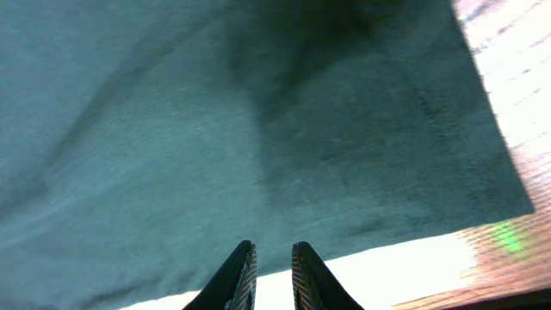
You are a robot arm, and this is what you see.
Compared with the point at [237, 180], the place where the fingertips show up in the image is lower.
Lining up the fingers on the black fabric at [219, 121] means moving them 1.0 inches left and 1.2 inches up.
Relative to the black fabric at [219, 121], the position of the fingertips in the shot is lower.
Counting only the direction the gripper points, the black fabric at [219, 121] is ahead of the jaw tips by 2.2 inches.
